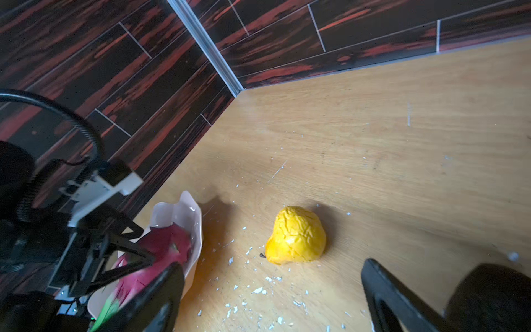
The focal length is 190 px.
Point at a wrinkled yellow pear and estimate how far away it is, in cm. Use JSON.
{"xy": [297, 240], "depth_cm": 20.6}
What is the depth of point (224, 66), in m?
0.753
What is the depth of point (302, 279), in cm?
23.4
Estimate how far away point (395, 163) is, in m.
0.259
